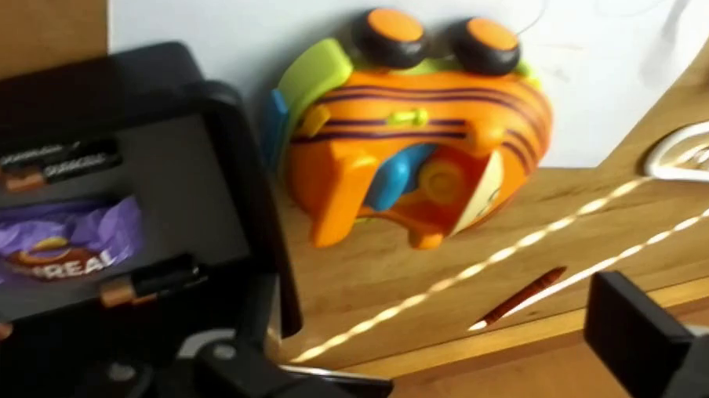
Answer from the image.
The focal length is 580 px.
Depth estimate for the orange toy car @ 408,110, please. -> Its depth is about 21.0 cm.
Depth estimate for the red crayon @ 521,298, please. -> Its depth is about 49.1 cm.
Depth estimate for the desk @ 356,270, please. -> Its depth is about 37.8 cm.
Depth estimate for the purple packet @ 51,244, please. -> Its depth is about 23.2 cm.
